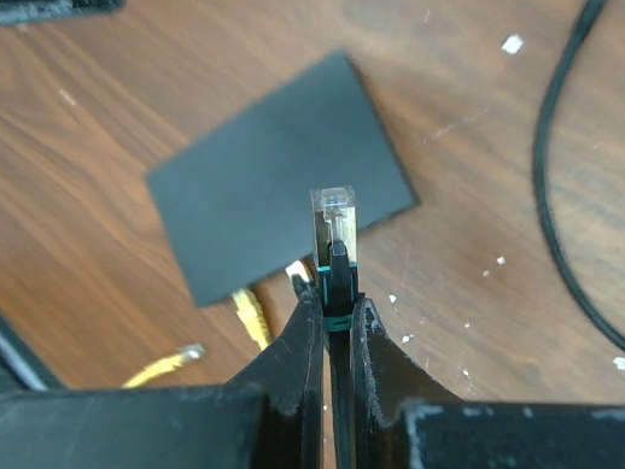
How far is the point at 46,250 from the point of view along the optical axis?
40.5 centimetres

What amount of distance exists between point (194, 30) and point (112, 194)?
137 millimetres

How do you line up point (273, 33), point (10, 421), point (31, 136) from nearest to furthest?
point (10, 421)
point (273, 33)
point (31, 136)

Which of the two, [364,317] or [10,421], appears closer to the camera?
[10,421]

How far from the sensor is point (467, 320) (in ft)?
0.89

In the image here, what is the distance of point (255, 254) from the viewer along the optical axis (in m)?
0.30

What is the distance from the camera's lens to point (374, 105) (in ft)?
0.95

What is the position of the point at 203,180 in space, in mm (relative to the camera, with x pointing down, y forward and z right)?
(-35, 311, -70)

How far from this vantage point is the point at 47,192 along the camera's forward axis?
0.40m

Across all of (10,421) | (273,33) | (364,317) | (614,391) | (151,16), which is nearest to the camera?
(10,421)

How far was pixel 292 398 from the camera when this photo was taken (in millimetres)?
74

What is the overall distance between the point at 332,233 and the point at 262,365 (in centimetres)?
4.9

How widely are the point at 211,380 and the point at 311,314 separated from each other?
245mm

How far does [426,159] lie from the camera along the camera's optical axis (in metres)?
0.28

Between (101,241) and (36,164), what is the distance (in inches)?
3.71

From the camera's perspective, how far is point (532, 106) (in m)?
0.26

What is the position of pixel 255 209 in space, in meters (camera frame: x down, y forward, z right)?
(-0.015, 0.297, -0.035)

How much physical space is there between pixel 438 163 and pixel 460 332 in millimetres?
100

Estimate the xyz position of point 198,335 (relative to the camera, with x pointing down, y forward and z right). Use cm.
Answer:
(7.3, 34.6, -8.2)

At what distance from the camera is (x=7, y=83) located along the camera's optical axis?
419mm

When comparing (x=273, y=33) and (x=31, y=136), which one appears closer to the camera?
(x=273, y=33)

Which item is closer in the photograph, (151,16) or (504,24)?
(504,24)

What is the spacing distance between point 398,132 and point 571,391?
177 millimetres
